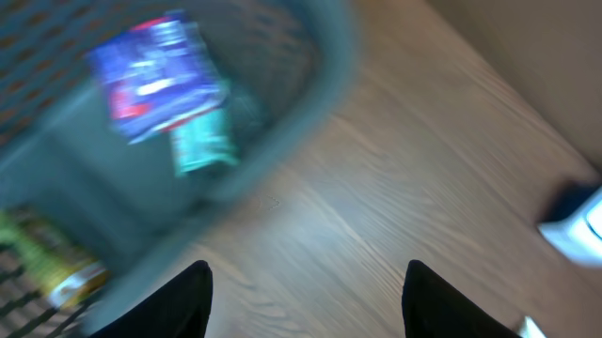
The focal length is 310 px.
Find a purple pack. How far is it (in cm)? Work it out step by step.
Location: (153, 69)
Endpoints: (132, 28), (177, 125)
Span in pixels = sqrt((177 - 132)**2 + (125 - 28)**2) = 107 px
Physical span ~ 12.8 cm
Depth = focal length * physical span / span in pixels = 310 * 12.8 / 107 = 37.1 cm
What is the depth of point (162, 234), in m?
0.405
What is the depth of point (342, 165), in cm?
48.2
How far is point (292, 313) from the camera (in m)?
0.451
